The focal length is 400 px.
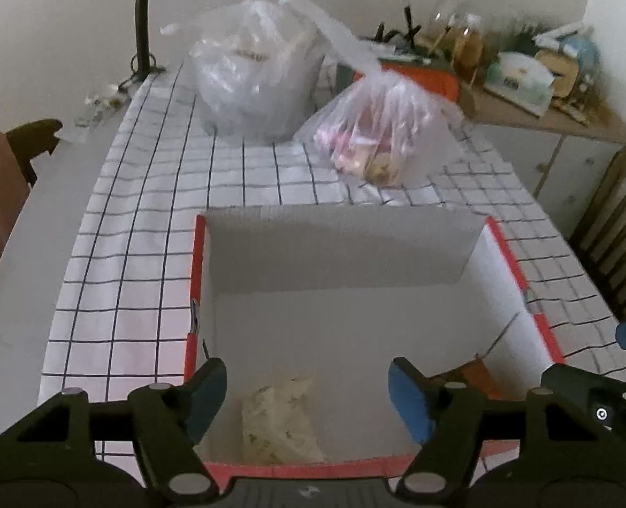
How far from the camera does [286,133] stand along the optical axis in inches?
23.76

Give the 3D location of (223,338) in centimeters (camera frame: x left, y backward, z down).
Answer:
(8.5, -36.8, 8.0)

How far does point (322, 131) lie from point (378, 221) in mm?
248

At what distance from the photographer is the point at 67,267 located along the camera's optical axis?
40.1cm

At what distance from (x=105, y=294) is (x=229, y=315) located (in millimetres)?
139

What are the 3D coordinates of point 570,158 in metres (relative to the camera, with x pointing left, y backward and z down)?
(-0.660, -0.854, -0.253)

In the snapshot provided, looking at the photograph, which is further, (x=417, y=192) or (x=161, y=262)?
(x=417, y=192)

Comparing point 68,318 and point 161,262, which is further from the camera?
point 161,262

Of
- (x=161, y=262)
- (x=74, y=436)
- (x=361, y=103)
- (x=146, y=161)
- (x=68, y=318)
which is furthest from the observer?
(x=146, y=161)

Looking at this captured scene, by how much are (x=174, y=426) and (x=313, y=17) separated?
43.6cm

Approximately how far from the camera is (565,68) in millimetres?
833

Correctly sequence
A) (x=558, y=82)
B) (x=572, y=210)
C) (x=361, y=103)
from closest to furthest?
(x=361, y=103) → (x=558, y=82) → (x=572, y=210)

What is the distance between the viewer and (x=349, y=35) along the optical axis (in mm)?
430

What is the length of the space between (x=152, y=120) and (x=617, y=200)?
1.18 metres

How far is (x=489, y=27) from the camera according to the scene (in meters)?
0.84

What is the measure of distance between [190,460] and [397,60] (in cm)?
60.6

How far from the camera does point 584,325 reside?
0.42 metres

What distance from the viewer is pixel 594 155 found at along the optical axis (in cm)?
85.9

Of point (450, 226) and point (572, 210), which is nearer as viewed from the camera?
point (450, 226)

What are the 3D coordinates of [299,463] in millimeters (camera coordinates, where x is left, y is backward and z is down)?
(9, -268, 154)

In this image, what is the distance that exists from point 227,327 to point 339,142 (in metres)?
0.31

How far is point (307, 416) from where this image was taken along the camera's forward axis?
28.9 centimetres

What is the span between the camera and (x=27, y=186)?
615 mm
